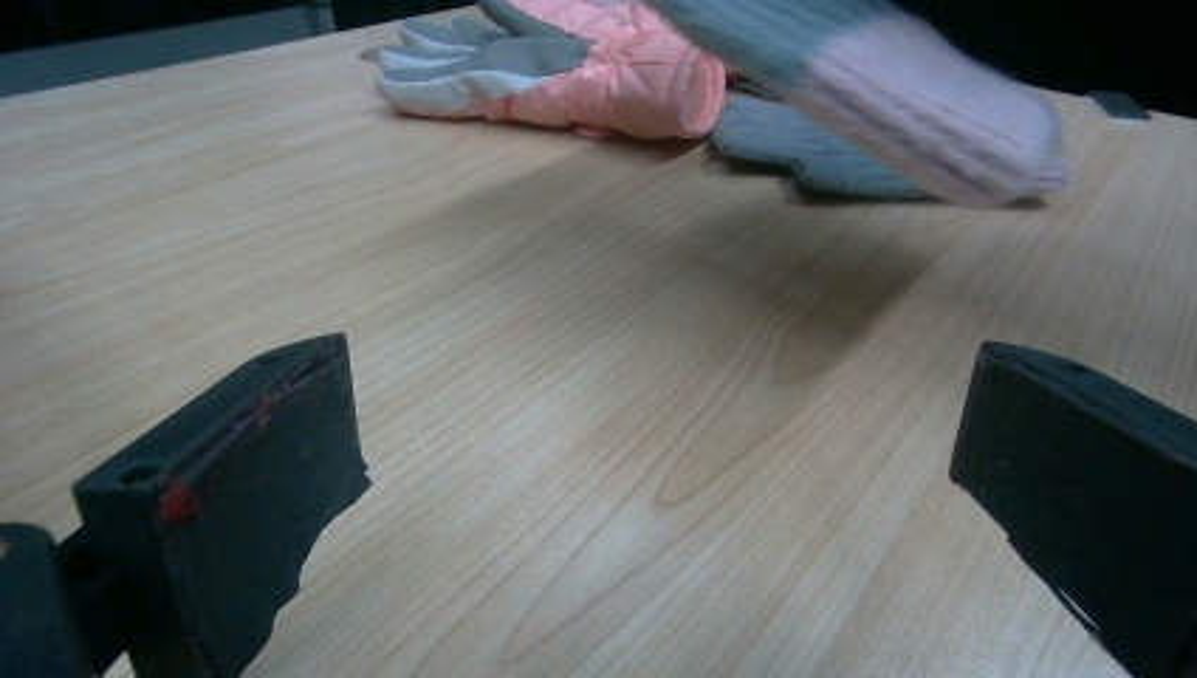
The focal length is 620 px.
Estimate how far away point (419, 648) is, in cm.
12.4
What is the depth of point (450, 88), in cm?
32.9
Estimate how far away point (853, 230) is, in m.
0.26
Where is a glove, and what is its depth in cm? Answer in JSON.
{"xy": [633, 83], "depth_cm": 29.6}
